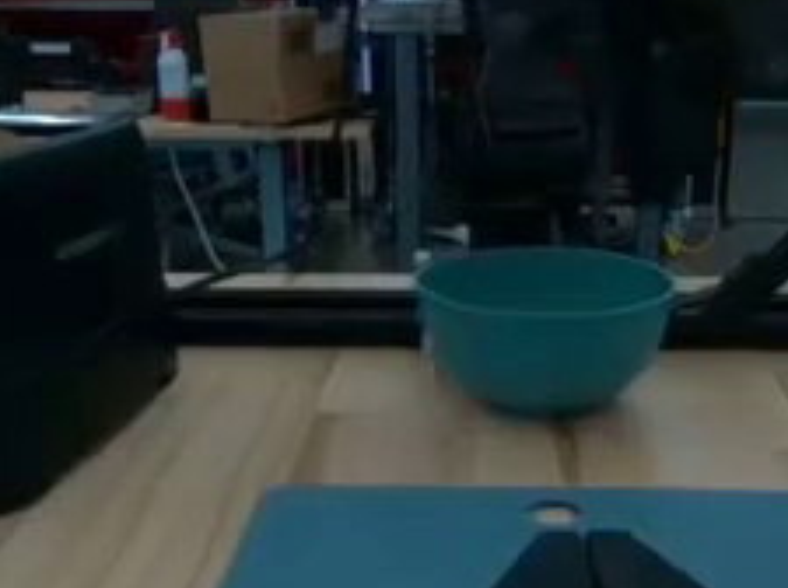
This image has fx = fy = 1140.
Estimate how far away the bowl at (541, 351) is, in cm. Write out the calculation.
Physical size ≈ 13.7 cm
Edge pixels: (425, 332), (663, 332)
Size in pixels = 663 − 425 = 238 px
Depth = focal length × physical size / size in pixels = 1140 × 13.7 / 238 = 65.6 cm
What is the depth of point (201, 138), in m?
2.76
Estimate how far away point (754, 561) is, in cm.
49.5
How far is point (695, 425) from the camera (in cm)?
65.1
